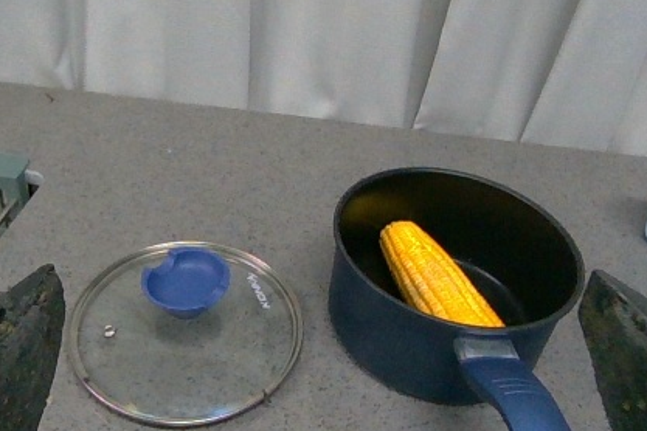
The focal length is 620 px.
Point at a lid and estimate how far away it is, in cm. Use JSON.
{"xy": [165, 368], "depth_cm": 42.3}
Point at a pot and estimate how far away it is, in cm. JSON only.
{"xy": [517, 255], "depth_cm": 47.7}
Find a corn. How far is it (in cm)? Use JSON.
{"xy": [432, 281], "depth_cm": 42.8}
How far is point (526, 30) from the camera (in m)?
0.660
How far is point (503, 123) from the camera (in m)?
0.720
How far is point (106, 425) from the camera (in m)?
0.385
